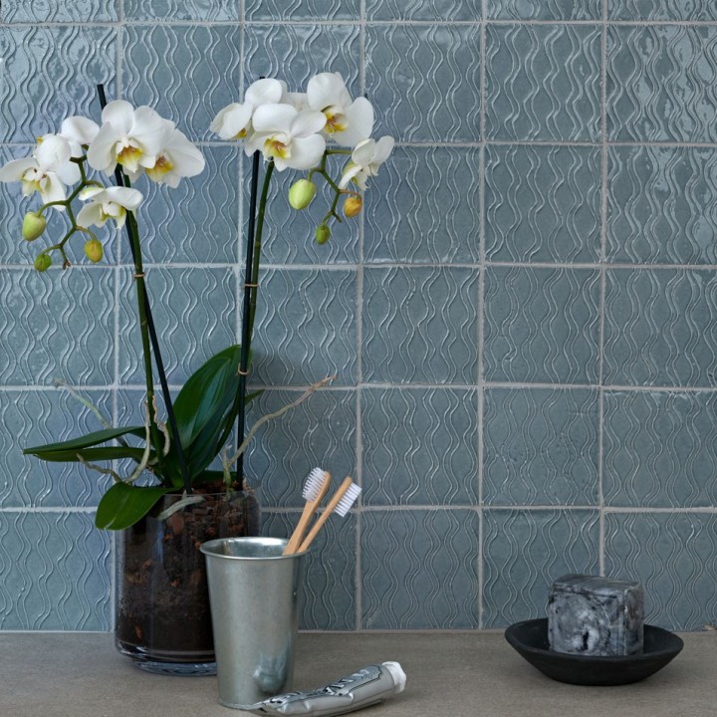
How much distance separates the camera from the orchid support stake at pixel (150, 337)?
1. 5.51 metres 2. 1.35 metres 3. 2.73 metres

2

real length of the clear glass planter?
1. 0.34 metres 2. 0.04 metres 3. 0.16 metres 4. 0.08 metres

3

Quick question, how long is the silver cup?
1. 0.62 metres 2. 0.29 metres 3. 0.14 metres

3

